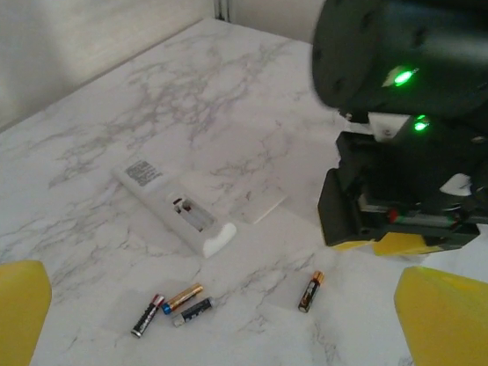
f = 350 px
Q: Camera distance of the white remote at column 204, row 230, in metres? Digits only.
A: 0.366
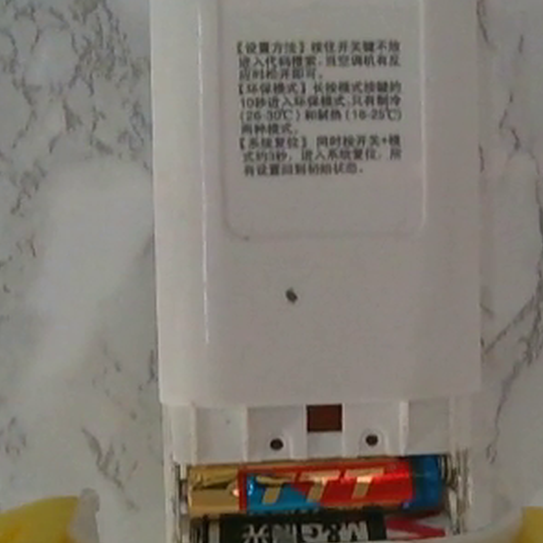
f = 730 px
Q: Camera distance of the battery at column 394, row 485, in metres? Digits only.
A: 0.120
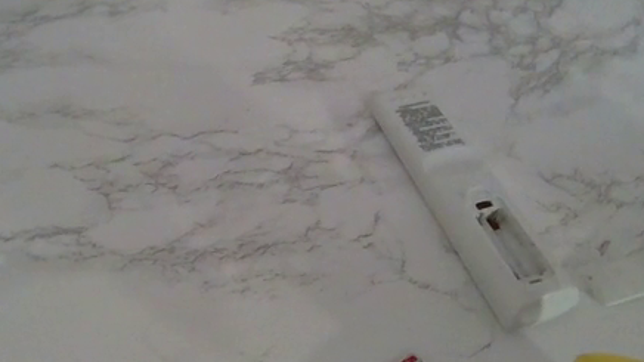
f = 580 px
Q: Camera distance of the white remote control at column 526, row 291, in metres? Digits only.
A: 0.318
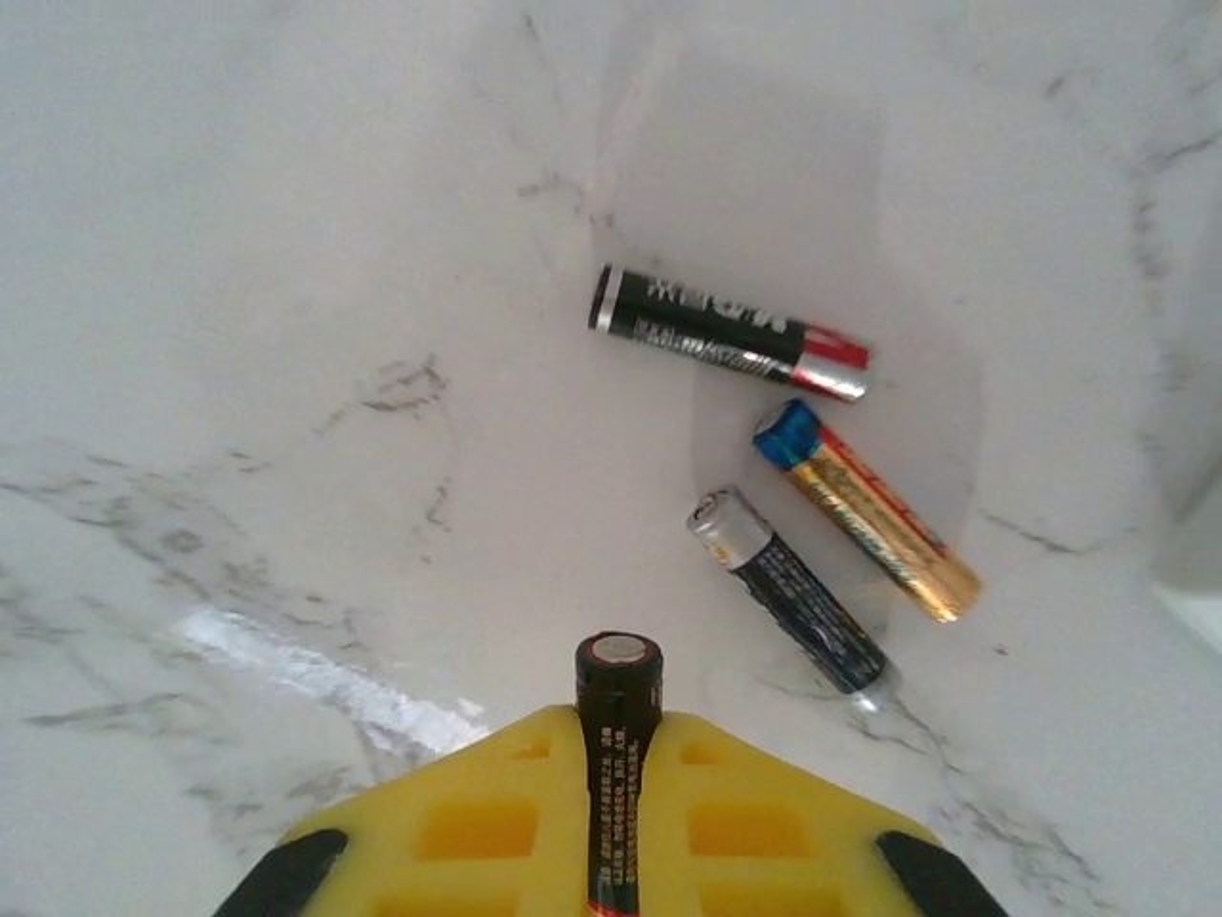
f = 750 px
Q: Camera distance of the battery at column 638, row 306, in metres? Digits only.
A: 0.107
